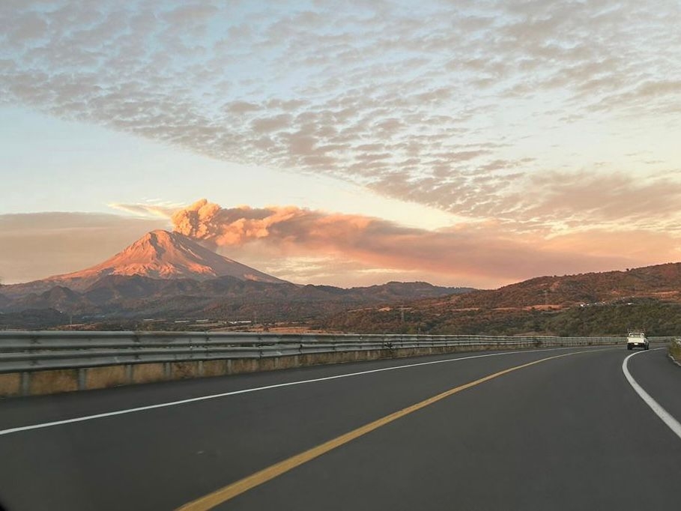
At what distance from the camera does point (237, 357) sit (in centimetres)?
1978

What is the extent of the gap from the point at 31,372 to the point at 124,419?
13.9 feet

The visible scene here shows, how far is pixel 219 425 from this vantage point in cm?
927

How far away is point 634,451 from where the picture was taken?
815 cm

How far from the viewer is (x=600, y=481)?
6.56m

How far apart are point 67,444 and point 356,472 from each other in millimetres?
3361

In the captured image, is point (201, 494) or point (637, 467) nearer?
point (201, 494)

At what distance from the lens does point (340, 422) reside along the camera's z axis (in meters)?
9.80

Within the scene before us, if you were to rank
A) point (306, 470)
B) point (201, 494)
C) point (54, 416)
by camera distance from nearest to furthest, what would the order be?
point (201, 494)
point (306, 470)
point (54, 416)

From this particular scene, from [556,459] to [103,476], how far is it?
4.69 meters

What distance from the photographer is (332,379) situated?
56.8 ft

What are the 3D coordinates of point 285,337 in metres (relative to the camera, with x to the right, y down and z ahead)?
(-1.85, 2.74, 23.05)

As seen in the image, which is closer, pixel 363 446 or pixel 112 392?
pixel 363 446

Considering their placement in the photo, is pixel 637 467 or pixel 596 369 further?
pixel 596 369

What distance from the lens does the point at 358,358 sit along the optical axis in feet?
97.8

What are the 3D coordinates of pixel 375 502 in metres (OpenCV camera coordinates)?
(0.29, 2.02, 5.64)

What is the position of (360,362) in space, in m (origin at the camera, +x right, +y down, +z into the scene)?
(0.80, 4.22, 27.28)

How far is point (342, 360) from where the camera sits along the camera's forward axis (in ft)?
91.1

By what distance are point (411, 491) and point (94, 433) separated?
4.37 metres

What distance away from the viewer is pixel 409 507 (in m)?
5.52

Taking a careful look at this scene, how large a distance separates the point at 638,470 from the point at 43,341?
412 inches

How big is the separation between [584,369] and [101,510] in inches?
876

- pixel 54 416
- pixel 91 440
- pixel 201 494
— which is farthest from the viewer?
pixel 54 416
